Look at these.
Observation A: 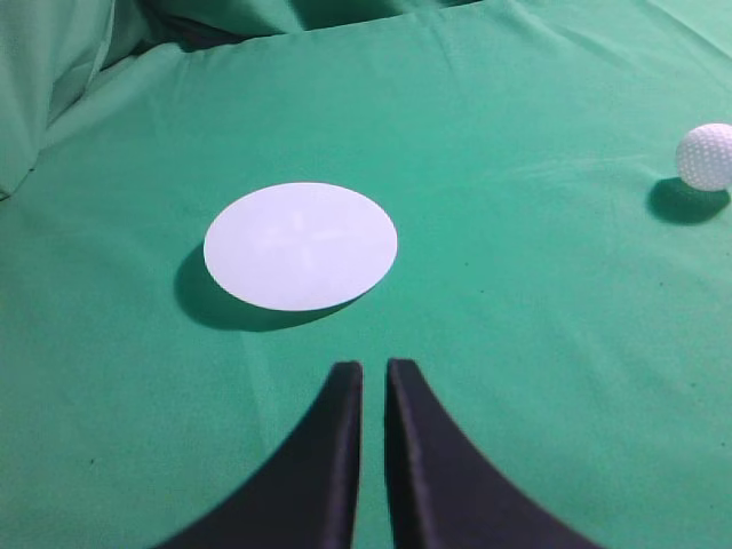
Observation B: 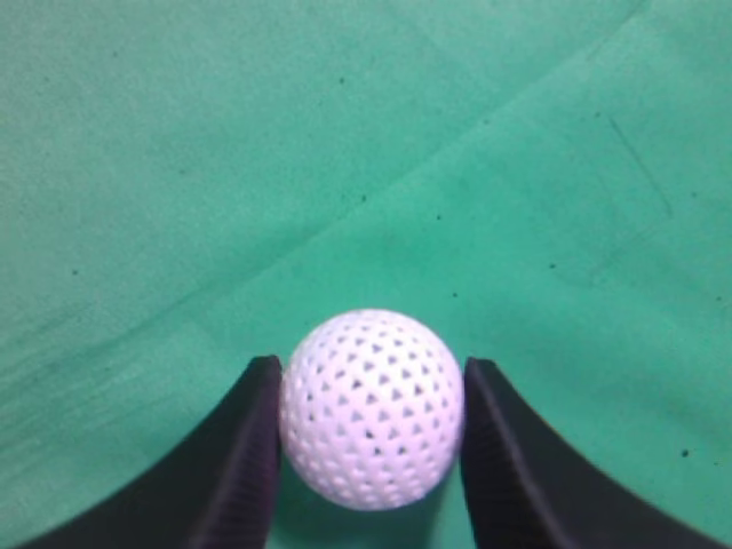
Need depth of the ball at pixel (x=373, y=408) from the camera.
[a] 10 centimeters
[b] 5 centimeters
[a]
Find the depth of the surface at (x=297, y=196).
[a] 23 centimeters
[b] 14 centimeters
[b]
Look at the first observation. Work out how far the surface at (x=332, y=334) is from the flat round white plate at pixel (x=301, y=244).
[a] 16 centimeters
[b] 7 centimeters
[b]
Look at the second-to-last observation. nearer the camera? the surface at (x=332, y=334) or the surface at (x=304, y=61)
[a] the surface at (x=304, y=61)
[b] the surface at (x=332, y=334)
[b]
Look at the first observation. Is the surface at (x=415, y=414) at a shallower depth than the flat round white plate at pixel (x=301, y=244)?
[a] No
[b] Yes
[b]
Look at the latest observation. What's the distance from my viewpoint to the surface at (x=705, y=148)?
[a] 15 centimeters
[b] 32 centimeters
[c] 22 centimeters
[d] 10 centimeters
[a]
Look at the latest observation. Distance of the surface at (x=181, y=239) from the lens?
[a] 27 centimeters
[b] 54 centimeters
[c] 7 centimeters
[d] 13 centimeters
[d]
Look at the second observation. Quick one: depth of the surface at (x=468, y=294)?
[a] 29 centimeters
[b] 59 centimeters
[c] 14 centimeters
[c]
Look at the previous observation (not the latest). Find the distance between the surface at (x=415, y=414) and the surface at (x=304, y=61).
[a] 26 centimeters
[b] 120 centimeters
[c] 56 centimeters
[c]
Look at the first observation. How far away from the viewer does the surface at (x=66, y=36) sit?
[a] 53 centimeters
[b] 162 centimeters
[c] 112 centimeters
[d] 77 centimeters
[a]
